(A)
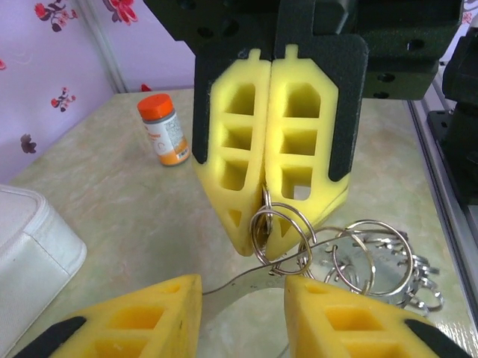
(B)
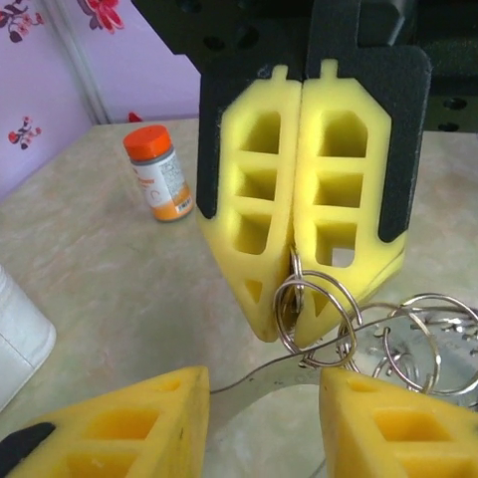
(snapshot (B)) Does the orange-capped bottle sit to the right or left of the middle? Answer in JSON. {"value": "left"}
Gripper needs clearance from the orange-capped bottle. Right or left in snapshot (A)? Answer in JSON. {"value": "right"}
